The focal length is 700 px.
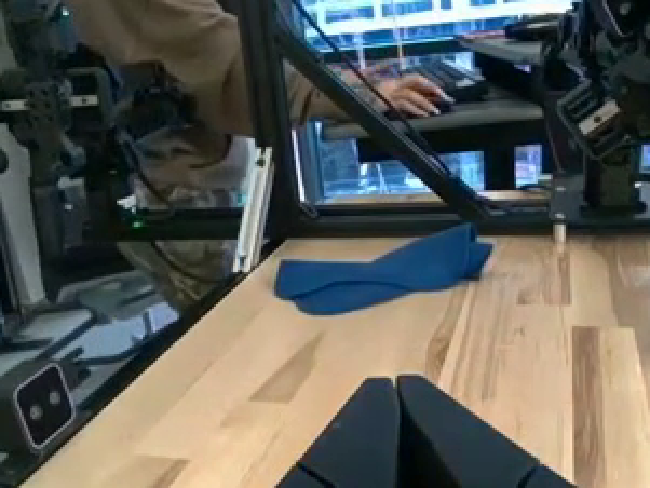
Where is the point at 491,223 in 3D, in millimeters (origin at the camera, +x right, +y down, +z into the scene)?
(180, -22, 756)

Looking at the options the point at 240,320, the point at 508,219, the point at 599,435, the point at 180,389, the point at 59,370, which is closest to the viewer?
the point at 599,435

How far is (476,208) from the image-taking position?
0.76m

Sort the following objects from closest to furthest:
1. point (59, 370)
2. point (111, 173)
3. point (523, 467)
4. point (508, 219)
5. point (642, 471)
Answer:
point (523, 467), point (642, 471), point (59, 370), point (508, 219), point (111, 173)

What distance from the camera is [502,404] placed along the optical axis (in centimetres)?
43.8

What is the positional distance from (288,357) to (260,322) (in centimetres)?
7.7

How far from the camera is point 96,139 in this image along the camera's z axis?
0.86 meters

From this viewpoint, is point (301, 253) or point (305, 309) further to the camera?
point (301, 253)

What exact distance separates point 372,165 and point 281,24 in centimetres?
25.7

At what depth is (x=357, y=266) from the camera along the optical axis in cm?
65.8

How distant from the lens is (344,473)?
0.07 meters

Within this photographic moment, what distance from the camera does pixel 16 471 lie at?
1.377 feet

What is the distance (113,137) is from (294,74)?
0.806ft

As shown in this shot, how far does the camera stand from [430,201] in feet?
2.70

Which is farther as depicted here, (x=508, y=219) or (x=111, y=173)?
(x=111, y=173)

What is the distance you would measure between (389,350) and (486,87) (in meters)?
0.84

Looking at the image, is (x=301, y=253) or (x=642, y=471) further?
(x=301, y=253)

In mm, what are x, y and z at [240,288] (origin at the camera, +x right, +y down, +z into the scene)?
(-82, 44, 686)

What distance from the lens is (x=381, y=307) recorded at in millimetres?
607

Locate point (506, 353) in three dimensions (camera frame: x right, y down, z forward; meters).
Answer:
(0.131, 0.079, 0.500)

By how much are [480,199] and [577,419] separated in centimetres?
38.6

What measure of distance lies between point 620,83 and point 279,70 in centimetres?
35.9

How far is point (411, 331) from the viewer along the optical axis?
553 millimetres
